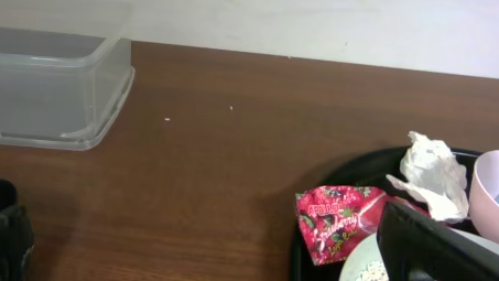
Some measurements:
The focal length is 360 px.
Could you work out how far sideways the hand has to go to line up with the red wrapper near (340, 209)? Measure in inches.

Right by 4.4 inches.

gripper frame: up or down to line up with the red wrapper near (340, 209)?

Down.

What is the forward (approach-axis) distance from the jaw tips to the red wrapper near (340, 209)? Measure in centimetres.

Roughly 15.7 centimetres.

